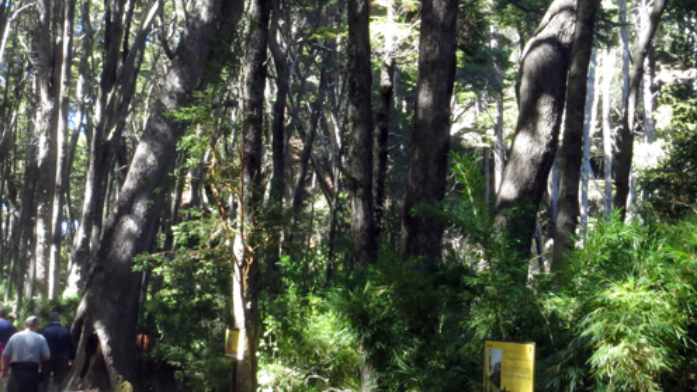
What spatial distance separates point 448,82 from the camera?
1006 cm

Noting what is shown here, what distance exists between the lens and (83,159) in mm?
48511

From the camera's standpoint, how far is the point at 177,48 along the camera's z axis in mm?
17699

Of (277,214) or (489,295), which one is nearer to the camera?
(489,295)

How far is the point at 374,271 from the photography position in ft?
26.9

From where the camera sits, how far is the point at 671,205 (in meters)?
16.2

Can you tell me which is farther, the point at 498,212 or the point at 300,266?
the point at 300,266

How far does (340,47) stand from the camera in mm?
31825

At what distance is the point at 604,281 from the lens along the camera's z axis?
236 inches

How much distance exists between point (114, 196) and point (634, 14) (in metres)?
29.2

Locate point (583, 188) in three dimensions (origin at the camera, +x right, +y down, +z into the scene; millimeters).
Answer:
(9774, -295, 33910)

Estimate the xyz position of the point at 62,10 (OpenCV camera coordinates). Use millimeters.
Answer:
(-7660, -4973, 21958)

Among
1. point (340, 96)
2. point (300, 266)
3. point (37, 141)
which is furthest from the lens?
point (37, 141)

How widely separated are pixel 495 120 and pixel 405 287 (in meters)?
30.0

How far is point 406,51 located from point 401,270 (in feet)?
34.5

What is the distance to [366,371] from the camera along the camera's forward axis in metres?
8.76

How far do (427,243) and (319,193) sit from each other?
30.7m

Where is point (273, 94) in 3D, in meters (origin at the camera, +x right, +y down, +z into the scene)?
(-3.09, -4.17, 33.71)

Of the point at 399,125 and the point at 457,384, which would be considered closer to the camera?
the point at 457,384

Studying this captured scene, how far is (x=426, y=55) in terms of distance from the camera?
1012 centimetres

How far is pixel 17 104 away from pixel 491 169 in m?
23.6

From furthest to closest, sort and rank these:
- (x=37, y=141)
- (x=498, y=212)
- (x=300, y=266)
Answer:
(x=37, y=141)
(x=300, y=266)
(x=498, y=212)

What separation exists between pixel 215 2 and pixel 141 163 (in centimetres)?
380
